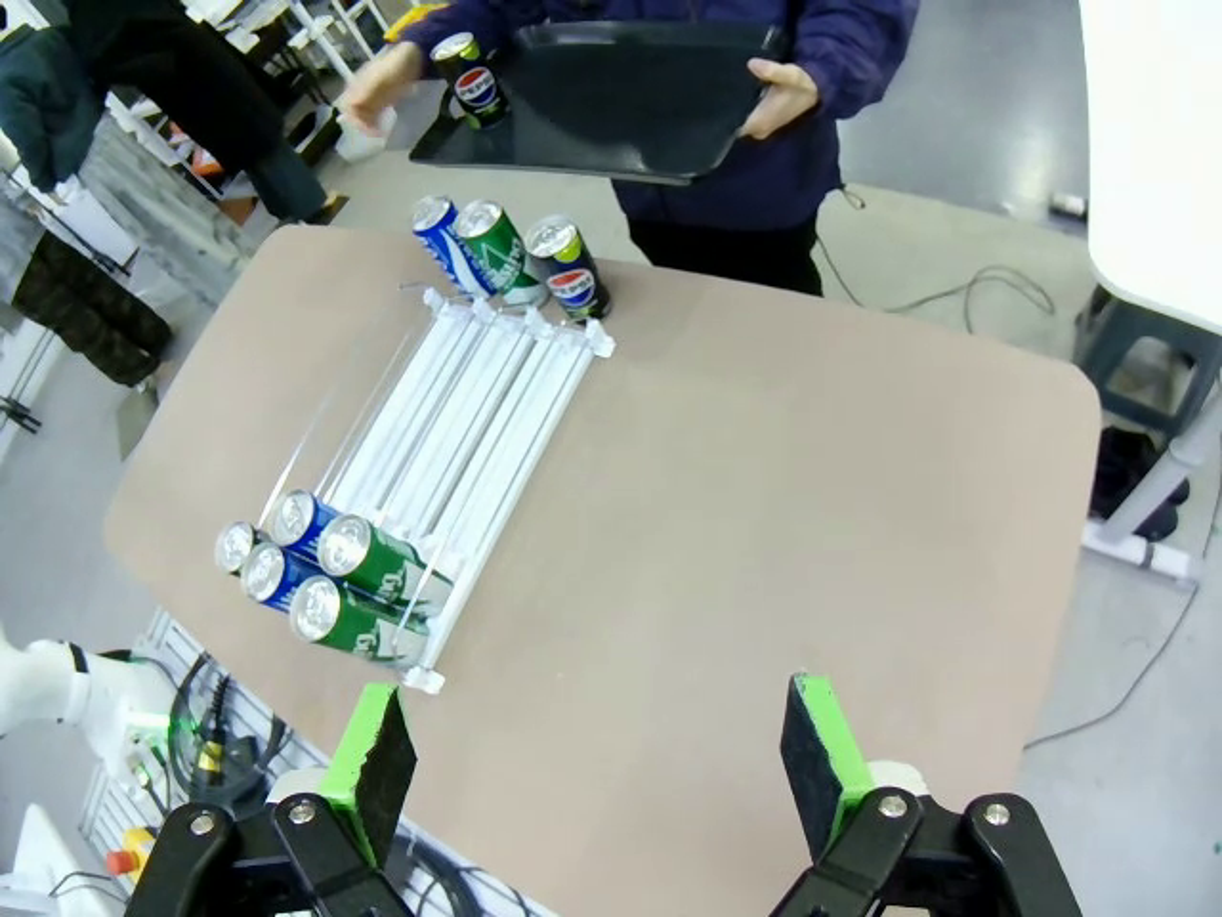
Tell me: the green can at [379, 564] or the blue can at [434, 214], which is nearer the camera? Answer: The green can.
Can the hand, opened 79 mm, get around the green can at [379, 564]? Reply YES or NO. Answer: YES.
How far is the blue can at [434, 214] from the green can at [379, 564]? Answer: 368 mm.
